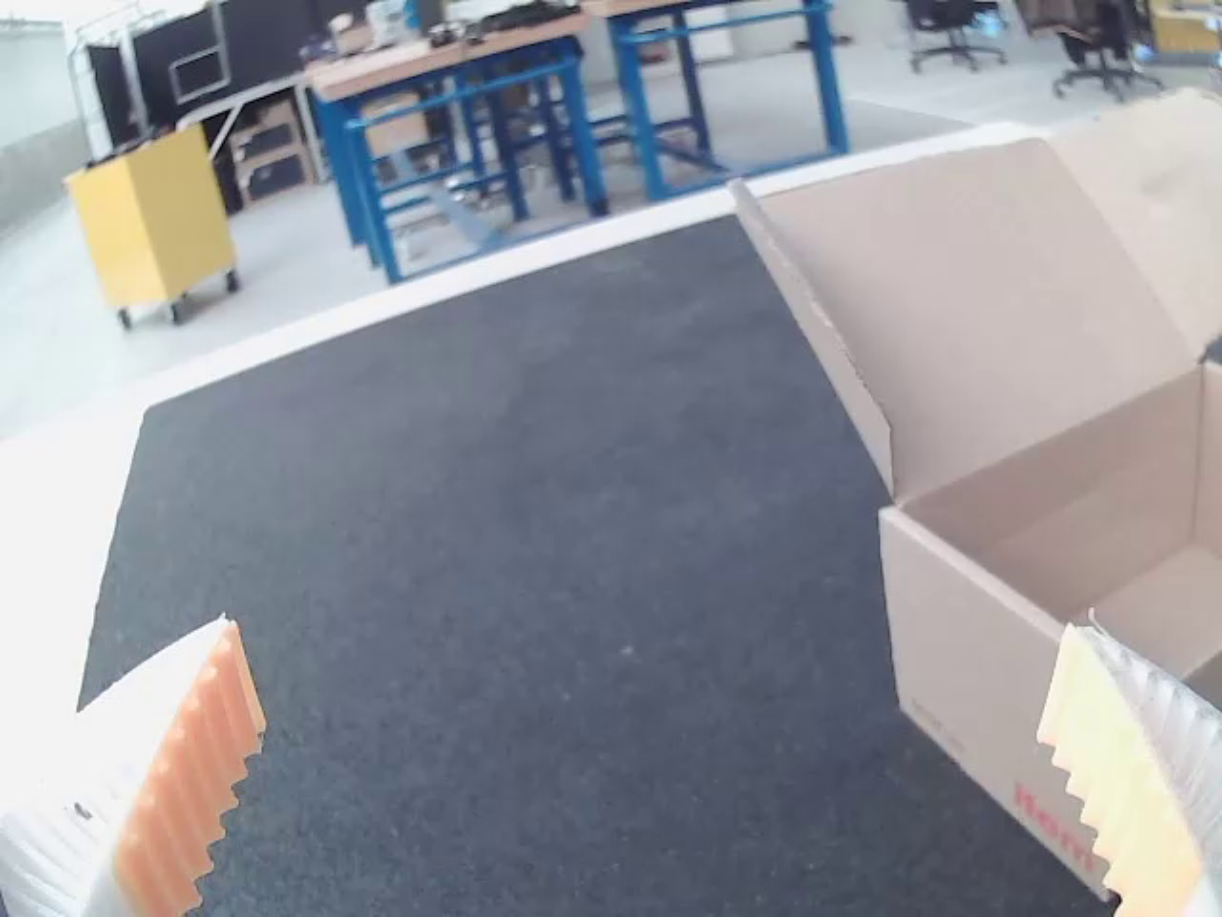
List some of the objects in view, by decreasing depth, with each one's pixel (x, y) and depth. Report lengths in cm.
1. black office chair: [1110, 35], 492.3 cm
2. yellow rolling cabinet: [153, 216], 424.4 cm
3. open cardboard box: [1014, 337], 36.9 cm

